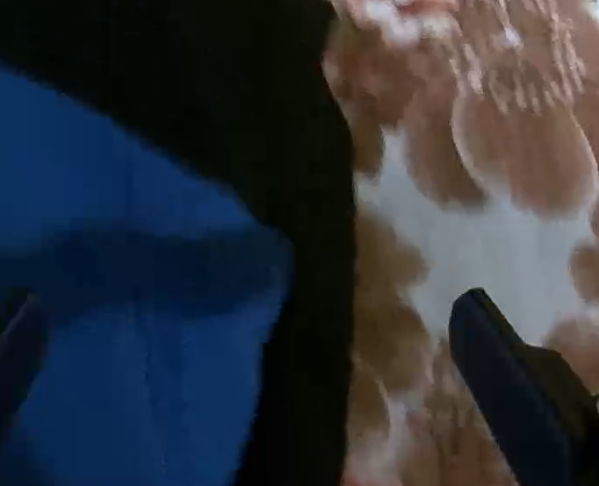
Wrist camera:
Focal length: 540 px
The range from the camera to pixel [393, 30] is 0.280 m.
Depth comparison of pixel [556, 34] and pixel [426, 214]: the farther is pixel [556, 34].
In this photo, of pixel [372, 370] and pixel [584, 160], the one closer to the camera is pixel [372, 370].
The direct distance between pixel [393, 30] and pixel [527, 146] works out to 0.098 m.
From the viewpoint of this photo, pixel [444, 141] is 0.262 m away.
